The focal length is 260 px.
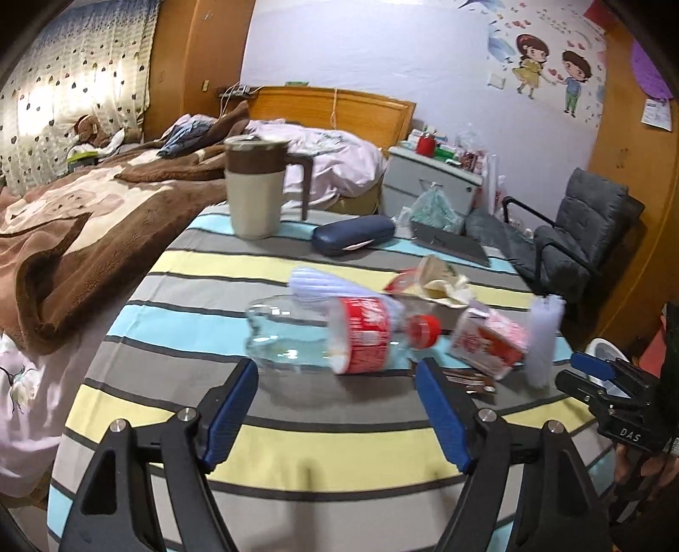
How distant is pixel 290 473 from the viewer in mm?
136

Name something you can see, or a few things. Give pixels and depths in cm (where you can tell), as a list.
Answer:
- dark blue glasses case (354,234)
- bed (106,204)
- striped table (297,446): 15.2 cm
- red-and-white carton (488,342): 20.5 cm
- clear plastic bottle (331,333)

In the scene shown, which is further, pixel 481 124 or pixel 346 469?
pixel 481 124

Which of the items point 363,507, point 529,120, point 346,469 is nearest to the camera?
point 363,507

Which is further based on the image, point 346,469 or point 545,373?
point 545,373

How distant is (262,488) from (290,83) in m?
1.972

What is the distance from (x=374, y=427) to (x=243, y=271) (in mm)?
211

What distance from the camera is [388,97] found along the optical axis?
110.6 cm

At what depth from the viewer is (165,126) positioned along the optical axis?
55.46 inches

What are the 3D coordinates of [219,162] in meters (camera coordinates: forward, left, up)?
(0.644, 0.342, 0.380)

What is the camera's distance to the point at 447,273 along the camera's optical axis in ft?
0.924

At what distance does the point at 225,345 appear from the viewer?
204 mm

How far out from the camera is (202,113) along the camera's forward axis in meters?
1.403

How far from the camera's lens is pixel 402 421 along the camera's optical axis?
7.02 inches

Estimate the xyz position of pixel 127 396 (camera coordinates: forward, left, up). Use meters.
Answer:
(0.142, 0.161, -0.080)

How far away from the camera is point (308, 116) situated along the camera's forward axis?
1.327 metres

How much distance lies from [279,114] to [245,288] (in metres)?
1.657

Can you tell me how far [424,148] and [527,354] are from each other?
38.55 inches
